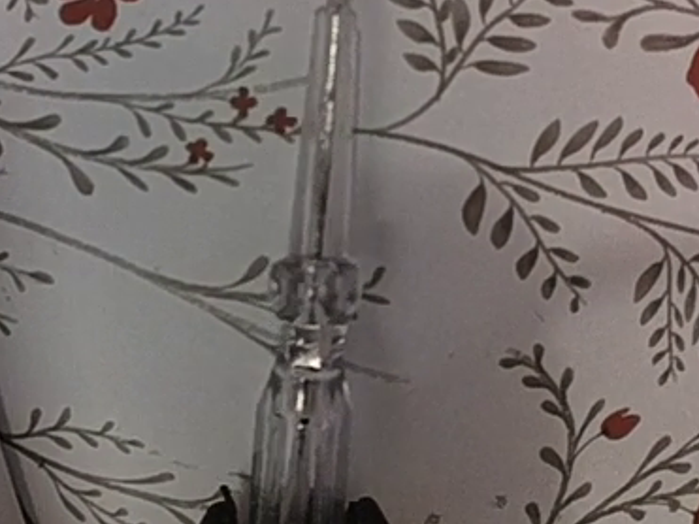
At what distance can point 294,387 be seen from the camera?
0.096 metres

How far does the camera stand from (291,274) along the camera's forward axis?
0.093 m

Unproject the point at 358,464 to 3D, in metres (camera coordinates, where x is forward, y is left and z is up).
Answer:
(0.099, -0.002, -0.032)

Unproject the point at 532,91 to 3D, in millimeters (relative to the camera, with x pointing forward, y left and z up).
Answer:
(93, -28, 25)

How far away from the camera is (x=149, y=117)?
3.64 inches

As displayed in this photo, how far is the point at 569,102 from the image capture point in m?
0.093

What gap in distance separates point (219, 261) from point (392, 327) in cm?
2.8

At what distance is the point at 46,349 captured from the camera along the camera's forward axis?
0.316 ft

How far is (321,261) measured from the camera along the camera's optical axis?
9.3 cm

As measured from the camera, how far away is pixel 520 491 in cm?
10.0

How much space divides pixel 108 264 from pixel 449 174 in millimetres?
54

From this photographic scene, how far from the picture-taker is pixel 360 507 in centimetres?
8.9

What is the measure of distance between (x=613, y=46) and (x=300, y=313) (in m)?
0.064

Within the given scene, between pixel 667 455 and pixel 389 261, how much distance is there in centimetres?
6.1

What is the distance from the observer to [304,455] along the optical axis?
0.096 metres

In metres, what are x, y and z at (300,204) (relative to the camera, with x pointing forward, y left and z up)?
(0.094, 0.007, 0.008)

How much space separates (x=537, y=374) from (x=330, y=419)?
0.033 m
